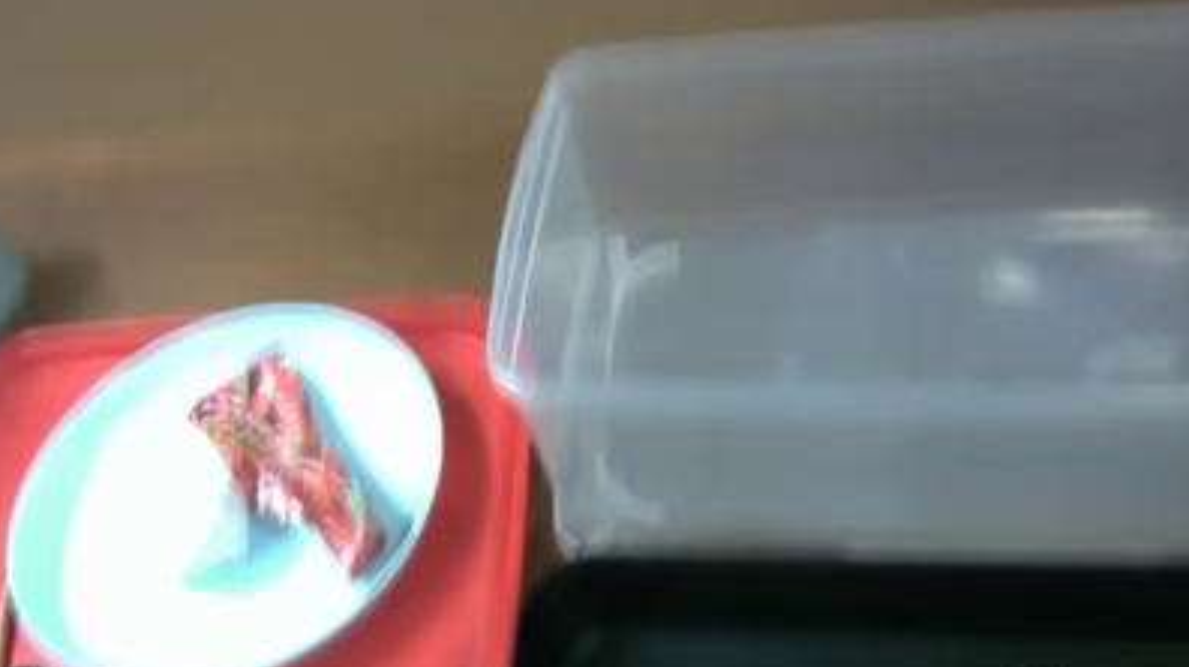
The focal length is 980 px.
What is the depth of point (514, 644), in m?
0.313
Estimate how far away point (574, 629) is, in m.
0.344
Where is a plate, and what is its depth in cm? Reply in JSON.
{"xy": [166, 614], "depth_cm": 38.4}
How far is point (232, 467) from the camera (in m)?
0.418
